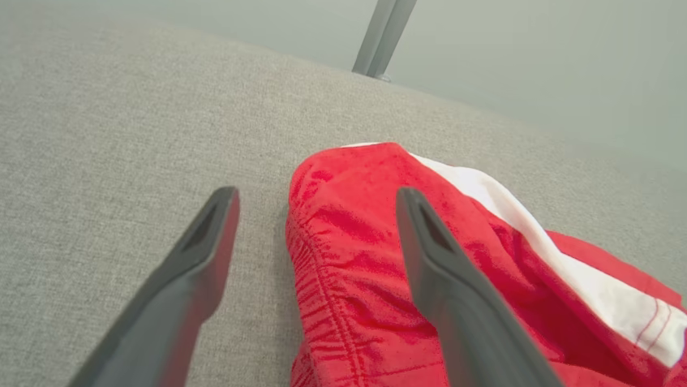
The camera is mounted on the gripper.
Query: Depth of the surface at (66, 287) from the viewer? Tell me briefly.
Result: Its depth is about 16.5 centimeters.
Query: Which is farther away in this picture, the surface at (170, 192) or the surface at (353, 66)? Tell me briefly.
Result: The surface at (353, 66) is farther.
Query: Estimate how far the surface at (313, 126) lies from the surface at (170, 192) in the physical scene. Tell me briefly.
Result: 13.4 centimeters
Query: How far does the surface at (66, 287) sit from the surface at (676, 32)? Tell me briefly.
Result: About 107.5 centimeters, straight-line.
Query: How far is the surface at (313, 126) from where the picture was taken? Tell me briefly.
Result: 31.7 centimeters, roughly.
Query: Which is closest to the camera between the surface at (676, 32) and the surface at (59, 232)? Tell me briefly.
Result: The surface at (59, 232) is closer to the camera.
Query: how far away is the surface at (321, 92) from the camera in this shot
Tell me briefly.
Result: Close to 37.0 centimeters.
